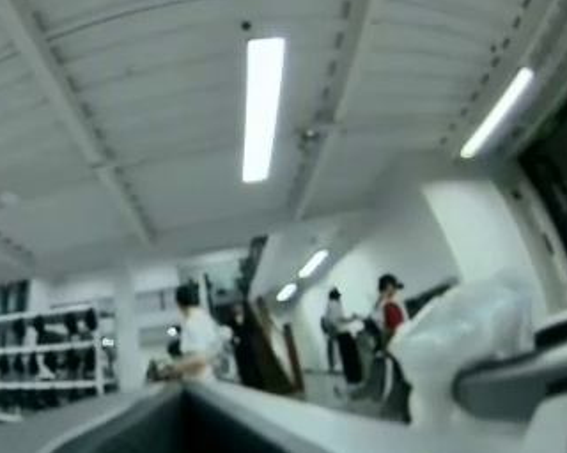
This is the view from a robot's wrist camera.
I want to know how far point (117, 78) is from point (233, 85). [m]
0.841

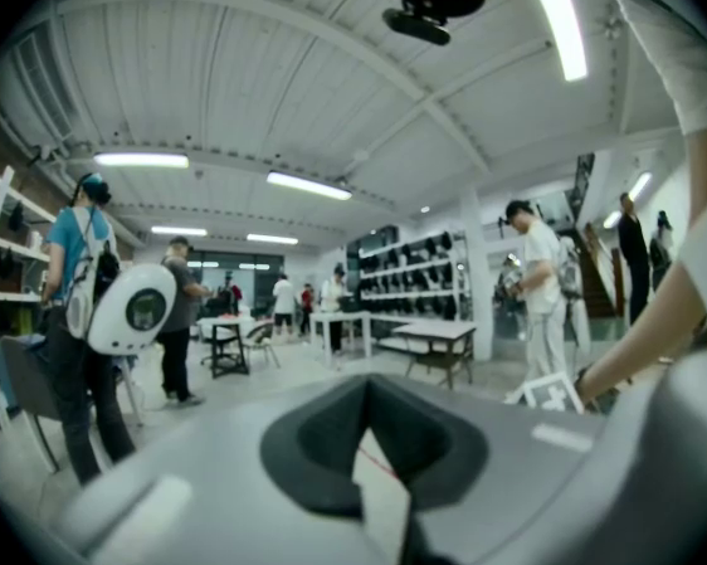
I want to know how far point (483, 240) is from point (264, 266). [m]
5.265

